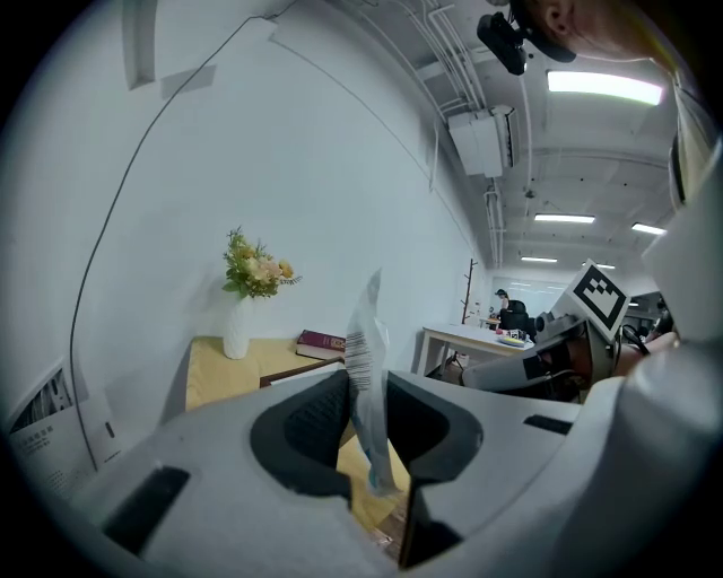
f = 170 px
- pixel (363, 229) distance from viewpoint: 86cm
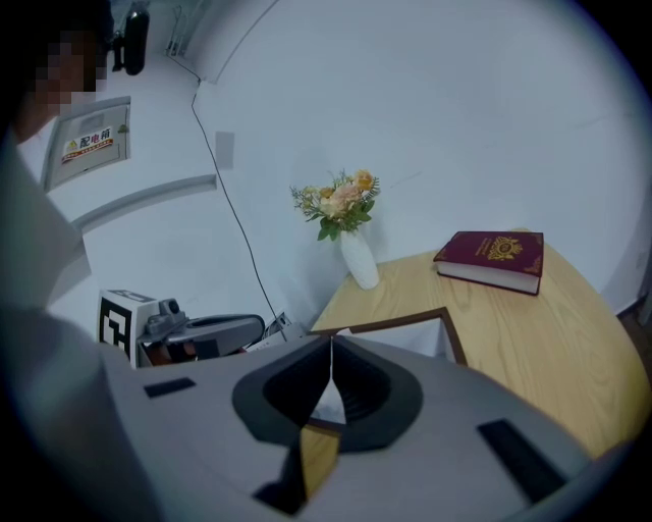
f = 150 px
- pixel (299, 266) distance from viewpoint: 72cm
